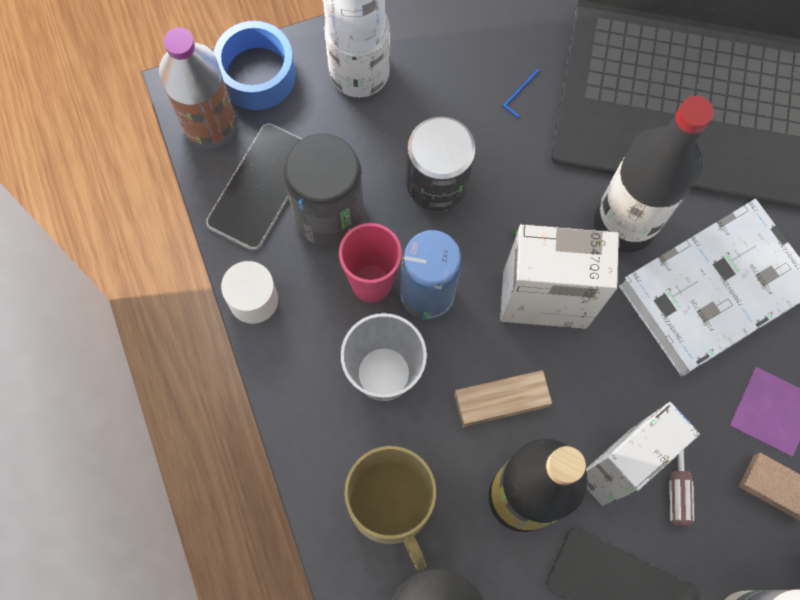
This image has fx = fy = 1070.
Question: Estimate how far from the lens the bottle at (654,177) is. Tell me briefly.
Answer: That's 106.3 cm.

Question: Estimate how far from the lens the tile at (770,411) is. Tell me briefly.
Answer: That's 120.4 cm.

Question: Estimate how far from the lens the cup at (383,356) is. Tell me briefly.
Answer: That's 121.4 cm.

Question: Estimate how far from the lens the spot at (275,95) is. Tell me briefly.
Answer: That's 127.8 cm.

